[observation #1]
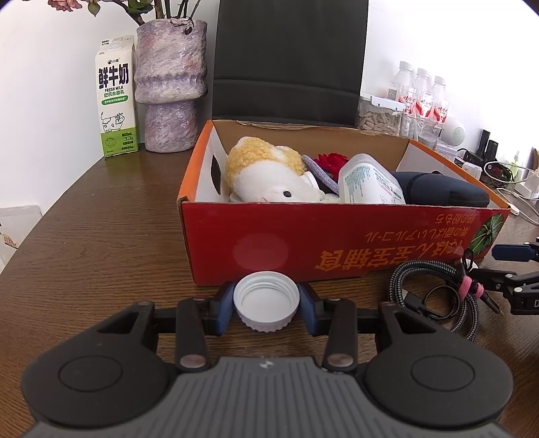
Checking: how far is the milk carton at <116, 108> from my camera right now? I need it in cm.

35.7

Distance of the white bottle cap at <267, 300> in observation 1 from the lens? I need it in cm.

14.4

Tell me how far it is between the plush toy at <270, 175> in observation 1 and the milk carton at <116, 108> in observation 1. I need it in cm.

35.5

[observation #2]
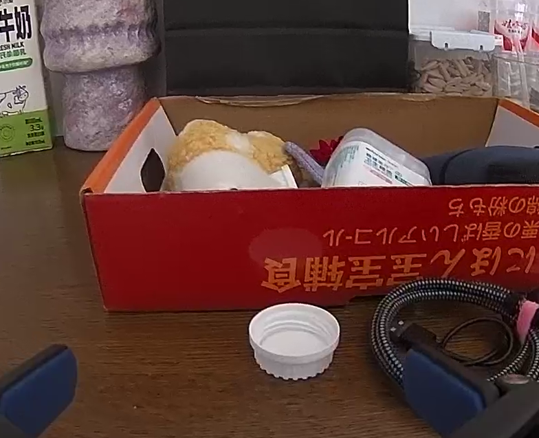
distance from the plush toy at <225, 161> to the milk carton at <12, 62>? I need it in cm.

35.4

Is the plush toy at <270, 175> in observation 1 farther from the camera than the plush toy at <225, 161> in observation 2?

no

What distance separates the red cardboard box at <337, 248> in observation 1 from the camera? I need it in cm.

16.4

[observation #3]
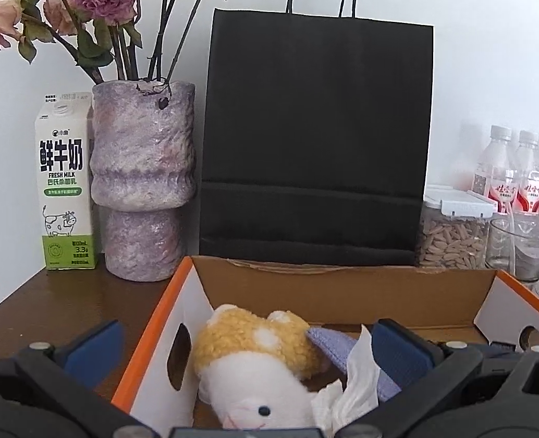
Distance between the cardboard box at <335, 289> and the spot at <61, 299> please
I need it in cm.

30.5

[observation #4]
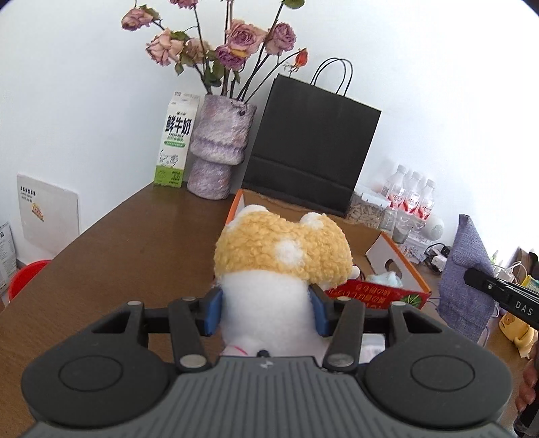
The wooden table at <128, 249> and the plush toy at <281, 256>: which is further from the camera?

wooden table

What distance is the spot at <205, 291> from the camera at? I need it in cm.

30.8

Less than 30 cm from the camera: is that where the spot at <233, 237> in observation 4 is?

yes

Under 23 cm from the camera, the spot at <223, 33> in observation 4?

no

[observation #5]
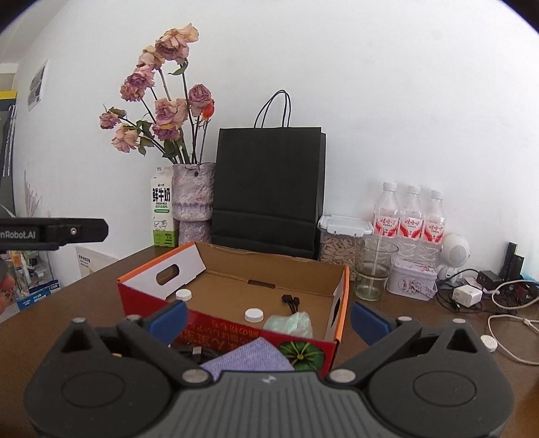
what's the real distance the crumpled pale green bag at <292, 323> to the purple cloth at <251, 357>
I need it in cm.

7.9

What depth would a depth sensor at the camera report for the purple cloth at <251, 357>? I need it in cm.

23.1

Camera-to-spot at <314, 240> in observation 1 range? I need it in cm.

15.7

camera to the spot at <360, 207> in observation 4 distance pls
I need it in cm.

59.0

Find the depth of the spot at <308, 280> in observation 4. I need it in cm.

13.6

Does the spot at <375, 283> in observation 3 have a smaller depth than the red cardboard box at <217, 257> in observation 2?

no

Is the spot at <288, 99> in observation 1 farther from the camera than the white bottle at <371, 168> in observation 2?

yes

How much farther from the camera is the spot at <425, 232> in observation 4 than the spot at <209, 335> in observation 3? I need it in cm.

42.9

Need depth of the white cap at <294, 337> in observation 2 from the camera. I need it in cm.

22.6

